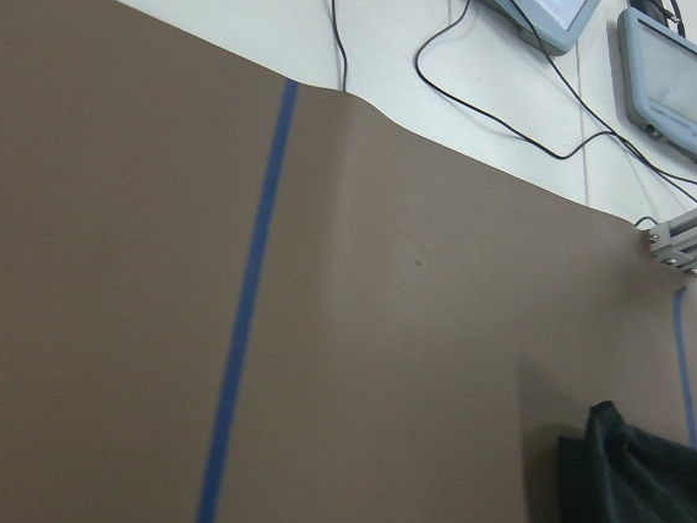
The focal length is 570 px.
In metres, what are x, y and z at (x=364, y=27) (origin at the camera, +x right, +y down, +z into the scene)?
(0.018, -0.265, 0.648)

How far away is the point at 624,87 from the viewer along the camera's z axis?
828 mm

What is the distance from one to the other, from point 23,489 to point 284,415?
0.137m

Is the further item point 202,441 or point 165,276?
point 165,276

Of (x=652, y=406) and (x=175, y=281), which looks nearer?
(x=175, y=281)

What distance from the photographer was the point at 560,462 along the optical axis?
411 mm

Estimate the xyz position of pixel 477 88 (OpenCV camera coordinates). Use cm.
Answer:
(15.6, -21.0, 69.3)

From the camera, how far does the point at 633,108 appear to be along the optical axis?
2.585 ft

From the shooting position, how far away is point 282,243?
1.258 ft

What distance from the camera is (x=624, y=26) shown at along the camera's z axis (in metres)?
0.854

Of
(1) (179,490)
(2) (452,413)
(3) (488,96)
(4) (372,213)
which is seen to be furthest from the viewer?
(3) (488,96)

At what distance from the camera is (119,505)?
0.950 feet

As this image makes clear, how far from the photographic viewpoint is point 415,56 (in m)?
0.667

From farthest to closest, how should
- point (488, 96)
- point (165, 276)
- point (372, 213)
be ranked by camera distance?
point (488, 96) → point (372, 213) → point (165, 276)

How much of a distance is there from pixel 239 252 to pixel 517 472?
0.800 feet

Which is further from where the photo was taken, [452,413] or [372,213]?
[372,213]

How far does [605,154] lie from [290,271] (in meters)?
0.552

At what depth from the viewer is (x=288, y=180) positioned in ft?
1.326

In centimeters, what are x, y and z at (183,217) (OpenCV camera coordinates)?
(-10.4, -2.8, 36.1)

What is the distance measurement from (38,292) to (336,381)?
0.179m

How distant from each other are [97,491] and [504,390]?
0.274 meters

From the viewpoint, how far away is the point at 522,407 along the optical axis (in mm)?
417

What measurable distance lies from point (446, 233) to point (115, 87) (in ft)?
0.843
